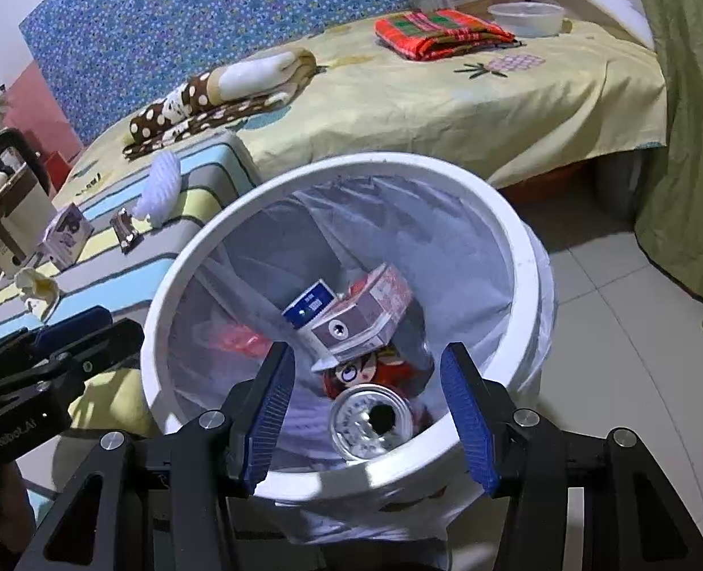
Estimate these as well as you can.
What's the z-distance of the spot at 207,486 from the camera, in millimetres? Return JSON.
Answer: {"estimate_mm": 57}
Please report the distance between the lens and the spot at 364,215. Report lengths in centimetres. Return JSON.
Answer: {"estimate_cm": 29}
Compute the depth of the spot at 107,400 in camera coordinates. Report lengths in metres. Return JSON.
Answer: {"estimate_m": 0.18}
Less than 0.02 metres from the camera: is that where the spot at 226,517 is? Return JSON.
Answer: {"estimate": false}
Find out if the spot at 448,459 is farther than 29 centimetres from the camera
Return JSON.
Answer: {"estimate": false}
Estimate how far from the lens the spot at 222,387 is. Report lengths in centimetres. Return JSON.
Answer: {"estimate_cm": 23}
